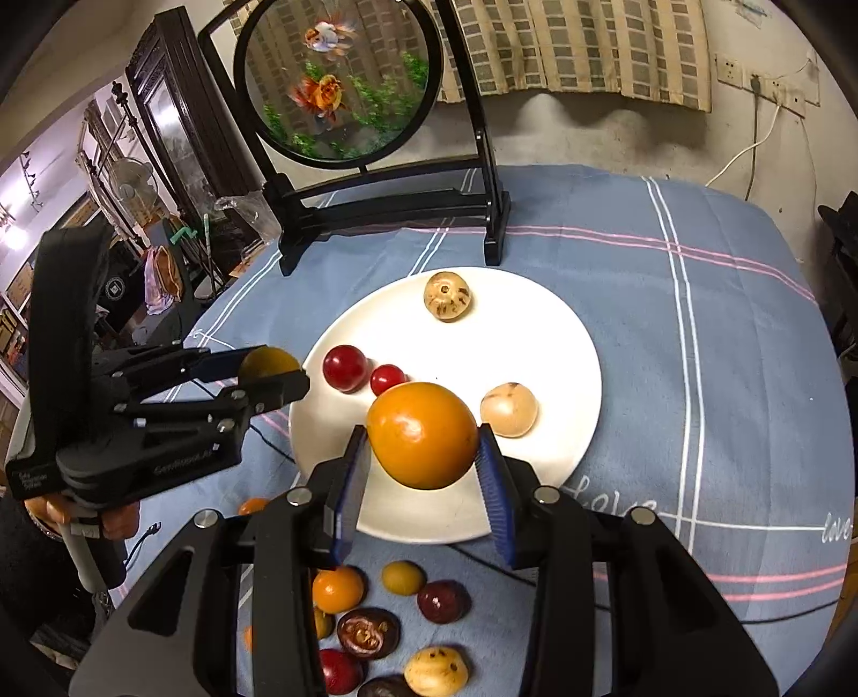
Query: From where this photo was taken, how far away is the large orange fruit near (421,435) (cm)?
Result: About 9.9 centimeters.
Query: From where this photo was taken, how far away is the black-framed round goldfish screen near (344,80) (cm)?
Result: About 28.9 centimeters.
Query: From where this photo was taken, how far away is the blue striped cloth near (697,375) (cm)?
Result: About 20.0 centimeters.
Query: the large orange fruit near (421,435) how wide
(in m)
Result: My estimate is 0.035 meters.
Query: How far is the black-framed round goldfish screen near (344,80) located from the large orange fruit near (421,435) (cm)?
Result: Straight line: 41.1 centimeters.
